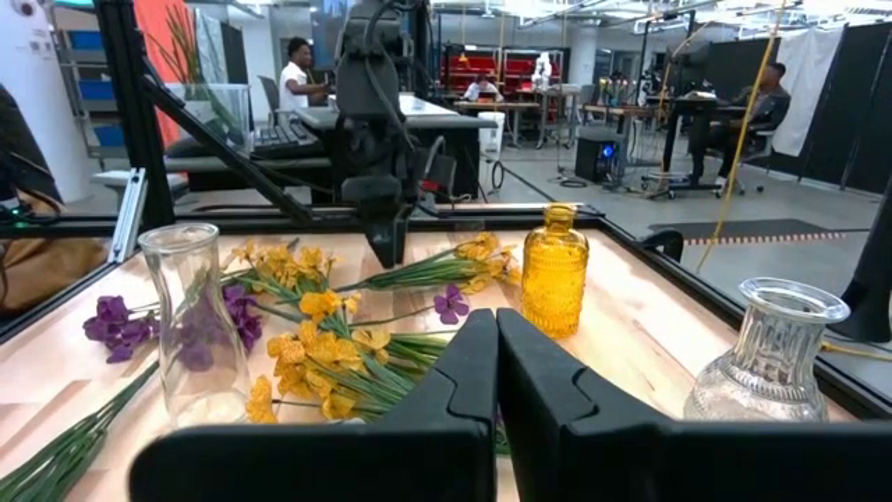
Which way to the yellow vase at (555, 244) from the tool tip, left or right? Right.
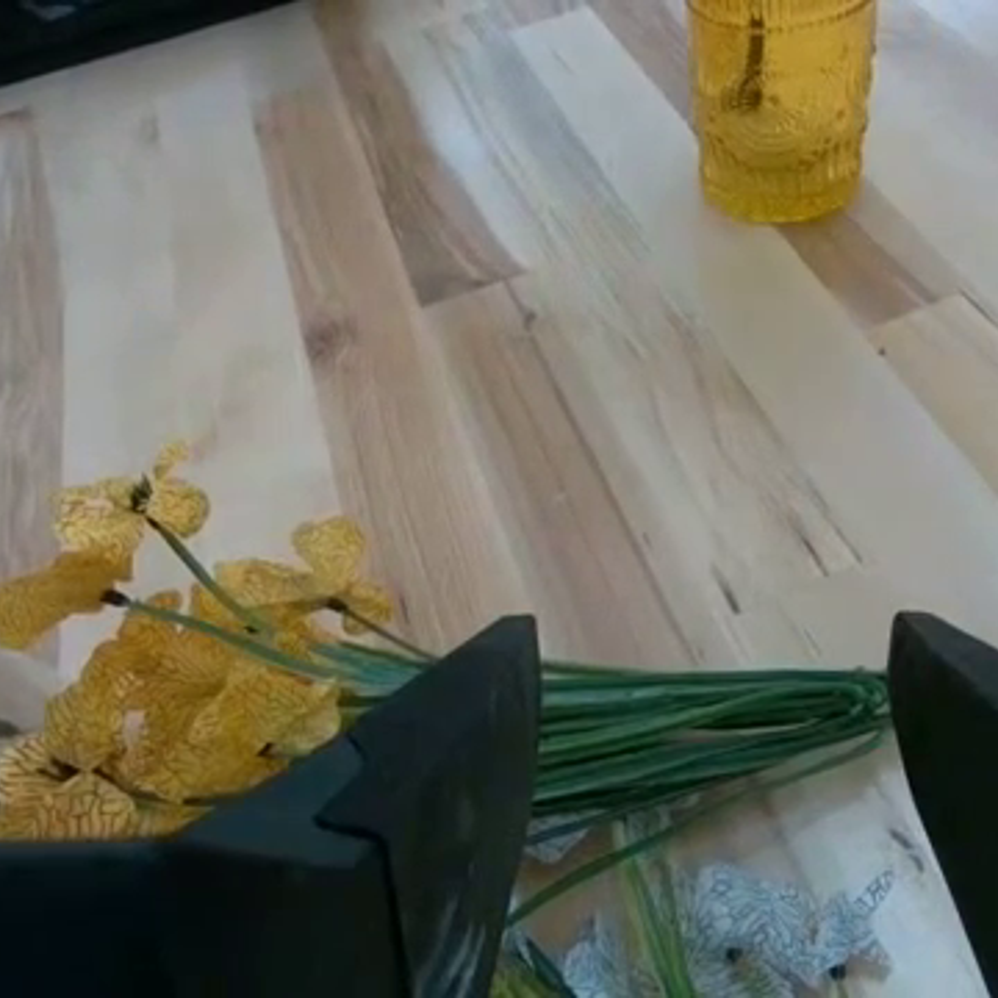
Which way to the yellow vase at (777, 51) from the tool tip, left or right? Right.
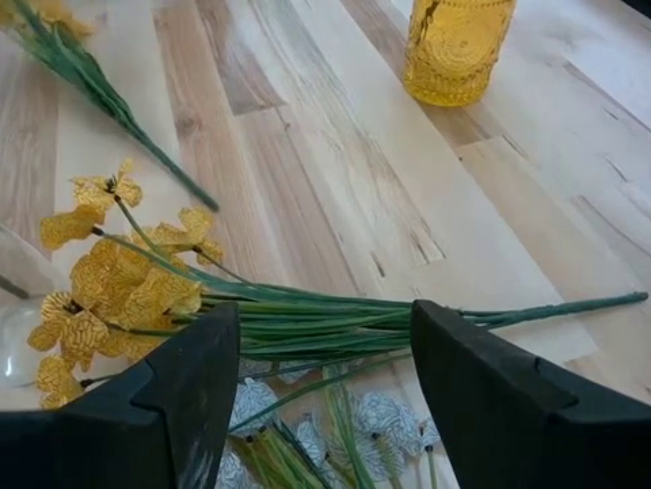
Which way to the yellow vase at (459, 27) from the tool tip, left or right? Right.
